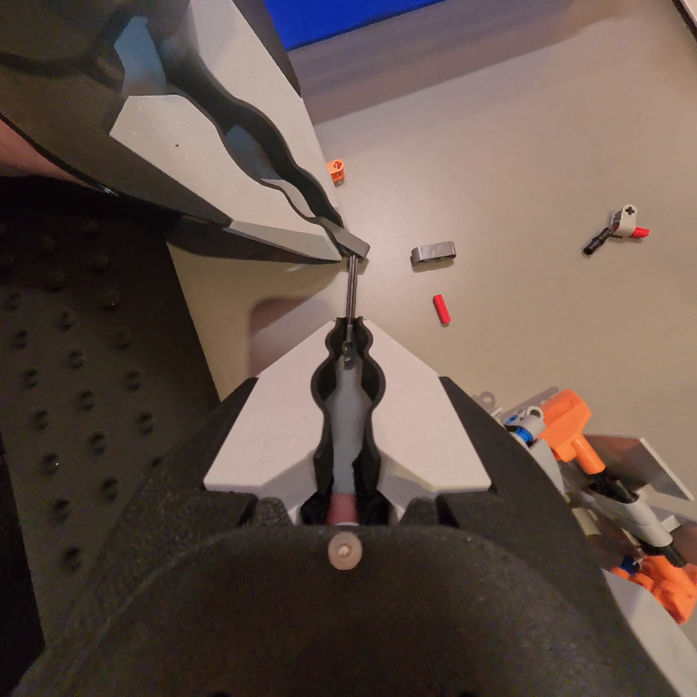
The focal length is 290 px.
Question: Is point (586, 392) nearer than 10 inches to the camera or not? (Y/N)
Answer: Y.

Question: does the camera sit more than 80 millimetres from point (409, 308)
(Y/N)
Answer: Y.

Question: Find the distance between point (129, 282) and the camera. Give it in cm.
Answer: That's 15.2 centimetres.

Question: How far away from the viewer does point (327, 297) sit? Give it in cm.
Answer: Approximately 16.5 centimetres.

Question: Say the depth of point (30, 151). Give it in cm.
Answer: Its depth is about 10.0 centimetres.

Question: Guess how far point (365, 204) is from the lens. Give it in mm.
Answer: Approximately 174 millimetres.

